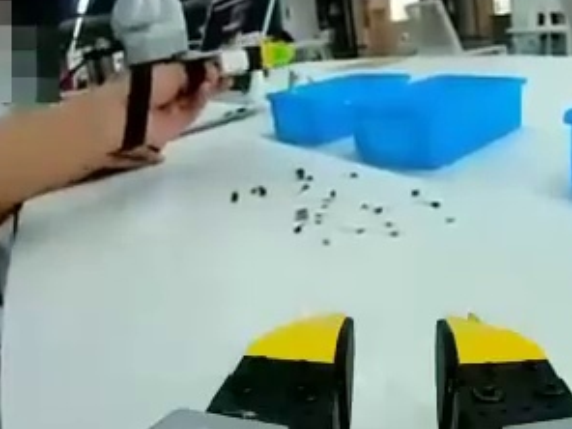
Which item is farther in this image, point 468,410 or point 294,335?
point 294,335

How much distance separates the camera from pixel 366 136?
0.374 meters

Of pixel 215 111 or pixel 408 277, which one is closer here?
pixel 408 277

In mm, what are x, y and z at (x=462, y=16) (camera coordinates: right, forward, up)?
(2076, 4138, 2372)

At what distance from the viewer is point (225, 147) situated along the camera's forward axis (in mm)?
523

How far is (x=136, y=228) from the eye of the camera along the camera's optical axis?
1.080 feet

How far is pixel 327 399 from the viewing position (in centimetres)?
8.0

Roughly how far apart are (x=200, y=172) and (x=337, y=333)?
1.186 ft

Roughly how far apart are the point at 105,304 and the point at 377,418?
0.173m

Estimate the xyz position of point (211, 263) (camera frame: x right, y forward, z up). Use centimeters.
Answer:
(-4.8, 25.9, -3.2)

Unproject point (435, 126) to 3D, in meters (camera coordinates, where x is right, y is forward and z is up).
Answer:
(0.122, 0.310, 0.071)

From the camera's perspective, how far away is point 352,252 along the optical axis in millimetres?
239

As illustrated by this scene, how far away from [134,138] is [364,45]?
453.5cm

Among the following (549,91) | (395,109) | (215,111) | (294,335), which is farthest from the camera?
(215,111)

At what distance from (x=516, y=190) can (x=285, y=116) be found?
306mm

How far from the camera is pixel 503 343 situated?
0.085 metres

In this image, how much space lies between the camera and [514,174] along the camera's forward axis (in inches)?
10.96

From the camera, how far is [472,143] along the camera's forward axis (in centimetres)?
33.9

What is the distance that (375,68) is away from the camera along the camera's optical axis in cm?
108.3

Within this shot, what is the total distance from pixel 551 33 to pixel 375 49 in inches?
80.80

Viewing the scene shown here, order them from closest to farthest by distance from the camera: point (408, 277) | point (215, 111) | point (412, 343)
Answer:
point (412, 343), point (408, 277), point (215, 111)

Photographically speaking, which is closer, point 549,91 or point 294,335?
point 294,335

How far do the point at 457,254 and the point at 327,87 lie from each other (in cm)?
42.5
